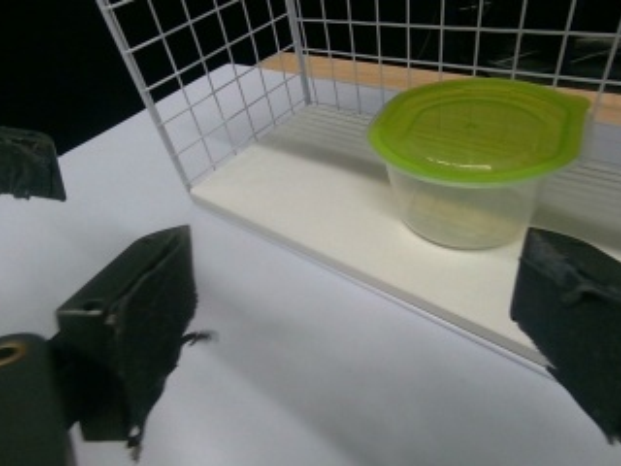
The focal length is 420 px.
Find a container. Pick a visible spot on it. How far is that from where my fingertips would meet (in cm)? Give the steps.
Where the fingertips would meet: pixel (345, 257), depth ≈ 11.2 cm
Container: pixel (470, 136), depth ≈ 22.0 cm
Ahead = object depth - fingertip depth = 22.0 - 11.2 = 10.8 cm
Right of the fingertips ≈ 7.4 cm
Down from the fingertips ≈ -5.6 cm
Distance = sqrt(ahead^2 + right^2 + down^2) = sqrt(10.8^2 + 7.4^2 + (-5.6)^2) = 14.2 cm
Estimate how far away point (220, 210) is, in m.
0.315
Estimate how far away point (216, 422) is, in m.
0.204
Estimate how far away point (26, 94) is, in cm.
44.3
